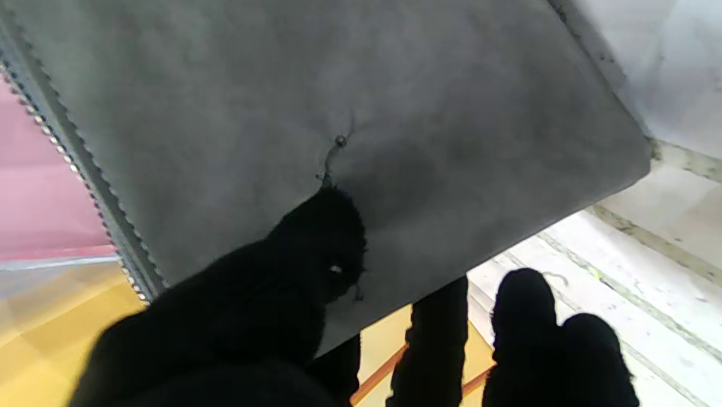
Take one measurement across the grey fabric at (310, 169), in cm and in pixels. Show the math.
Real size ≈ 17.8 cm
Endpoints: (100, 169), (647, 169)
Size in pixels = 647 - 100 = 547 px
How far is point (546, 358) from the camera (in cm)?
12.0
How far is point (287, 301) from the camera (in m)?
0.07
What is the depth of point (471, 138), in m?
0.13
